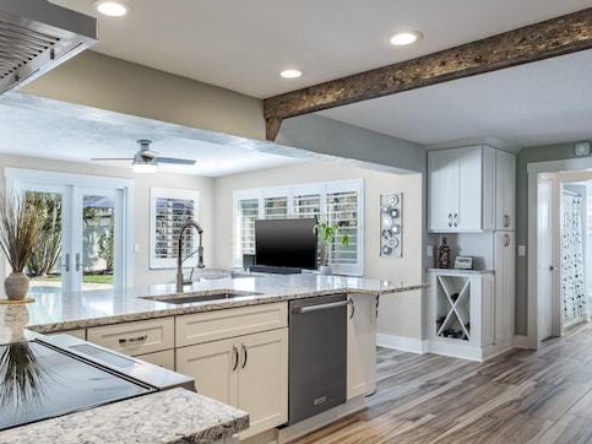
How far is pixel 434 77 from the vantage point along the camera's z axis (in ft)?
9.32

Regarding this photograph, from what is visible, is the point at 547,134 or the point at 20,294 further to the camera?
the point at 547,134

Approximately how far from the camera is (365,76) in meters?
3.09

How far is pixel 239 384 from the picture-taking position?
270cm

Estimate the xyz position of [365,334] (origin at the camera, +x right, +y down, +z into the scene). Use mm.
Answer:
(507, 822, 3598)

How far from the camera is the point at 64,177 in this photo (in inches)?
248

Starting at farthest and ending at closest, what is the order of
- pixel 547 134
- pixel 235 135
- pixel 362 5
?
pixel 547 134, pixel 235 135, pixel 362 5

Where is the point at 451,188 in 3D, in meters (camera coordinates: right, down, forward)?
(1.66, -0.36, 5.38)

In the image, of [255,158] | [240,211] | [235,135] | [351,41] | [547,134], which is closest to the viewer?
[351,41]

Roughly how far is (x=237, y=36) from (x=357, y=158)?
2.25 meters

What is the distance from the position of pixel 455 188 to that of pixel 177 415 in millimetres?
4875

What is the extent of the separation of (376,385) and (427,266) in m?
1.82

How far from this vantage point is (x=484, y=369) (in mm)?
4773

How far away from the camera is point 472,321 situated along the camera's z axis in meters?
5.19

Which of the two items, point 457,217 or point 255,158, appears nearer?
point 457,217

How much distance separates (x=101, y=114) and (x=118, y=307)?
113 cm

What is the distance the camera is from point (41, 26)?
112 cm

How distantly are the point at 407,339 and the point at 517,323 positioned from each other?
1.33 meters

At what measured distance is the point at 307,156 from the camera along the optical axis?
14.0 feet

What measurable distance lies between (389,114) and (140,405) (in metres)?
3.64

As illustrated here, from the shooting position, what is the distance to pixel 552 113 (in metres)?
4.17

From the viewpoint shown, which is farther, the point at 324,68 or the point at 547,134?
the point at 547,134

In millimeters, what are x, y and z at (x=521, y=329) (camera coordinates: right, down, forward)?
(2573, 1232, 5756)
